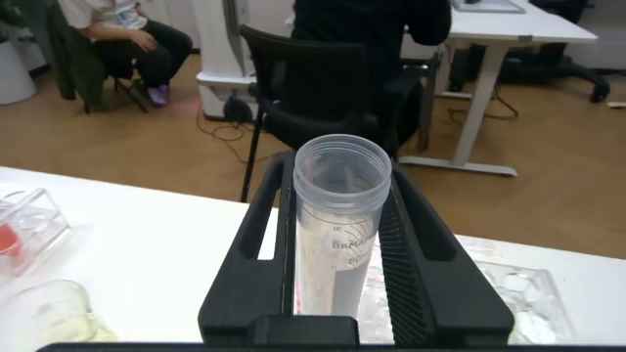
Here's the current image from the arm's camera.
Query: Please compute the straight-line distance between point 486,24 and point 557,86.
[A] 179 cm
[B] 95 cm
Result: [A]
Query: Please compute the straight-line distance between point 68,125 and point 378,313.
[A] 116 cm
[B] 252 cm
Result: [B]
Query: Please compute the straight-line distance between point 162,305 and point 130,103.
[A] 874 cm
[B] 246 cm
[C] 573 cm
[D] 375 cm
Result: [B]
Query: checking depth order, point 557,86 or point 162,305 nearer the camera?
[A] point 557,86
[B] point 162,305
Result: [B]
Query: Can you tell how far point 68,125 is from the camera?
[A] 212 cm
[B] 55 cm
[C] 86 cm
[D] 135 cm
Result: [A]
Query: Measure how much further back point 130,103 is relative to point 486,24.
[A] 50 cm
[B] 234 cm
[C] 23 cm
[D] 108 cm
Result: [D]
